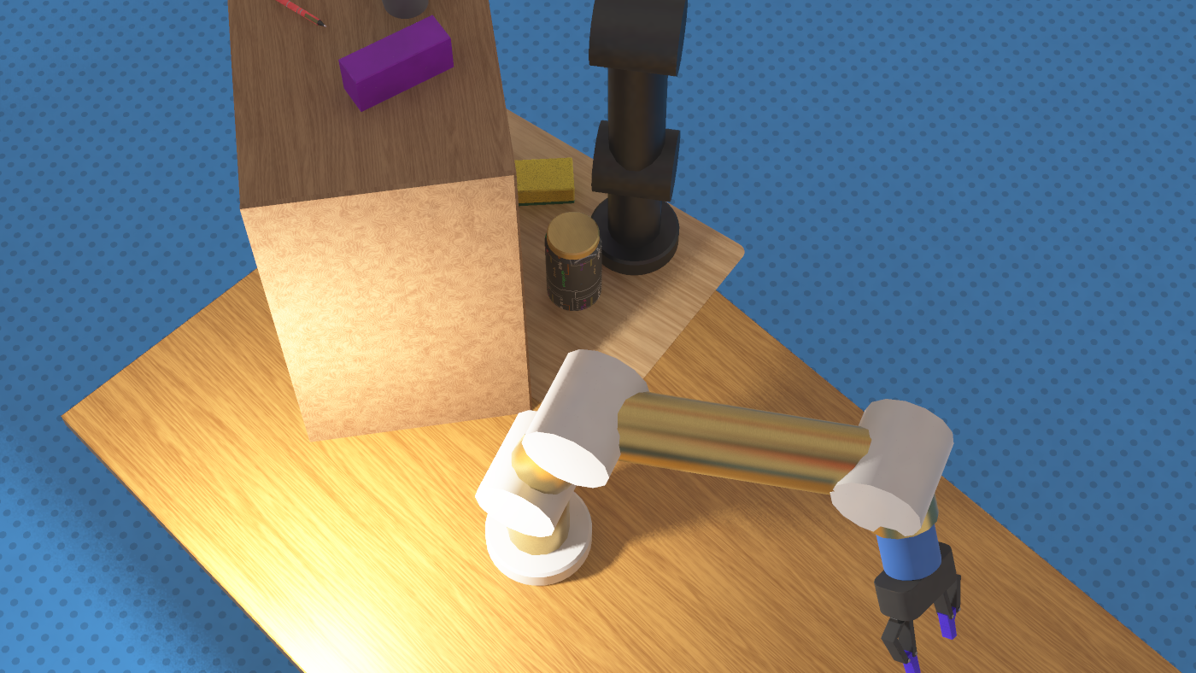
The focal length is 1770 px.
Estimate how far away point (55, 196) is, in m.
3.48
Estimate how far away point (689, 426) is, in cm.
199.0
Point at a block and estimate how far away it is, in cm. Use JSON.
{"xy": [396, 63], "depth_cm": 201.4}
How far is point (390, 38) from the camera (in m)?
2.03
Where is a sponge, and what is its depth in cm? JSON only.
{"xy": [545, 181], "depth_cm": 263.4}
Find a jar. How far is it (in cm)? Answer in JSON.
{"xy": [573, 261], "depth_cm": 244.9}
